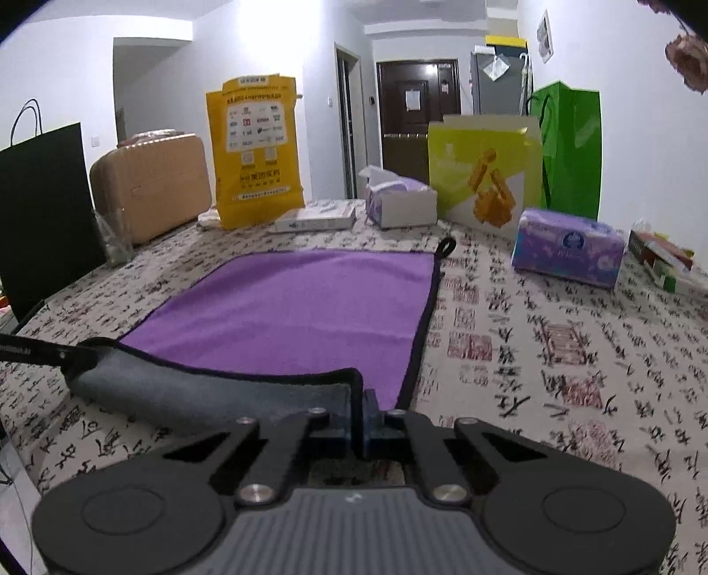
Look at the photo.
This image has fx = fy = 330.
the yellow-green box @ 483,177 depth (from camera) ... 0.448 m
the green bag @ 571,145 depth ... 0.374 m
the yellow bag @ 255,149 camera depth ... 0.541 m
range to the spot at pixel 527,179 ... 0.390 m
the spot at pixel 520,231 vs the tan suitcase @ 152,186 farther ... the tan suitcase @ 152,186
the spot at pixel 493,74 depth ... 2.134 m
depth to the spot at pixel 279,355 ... 0.241 m
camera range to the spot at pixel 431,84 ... 3.680 m
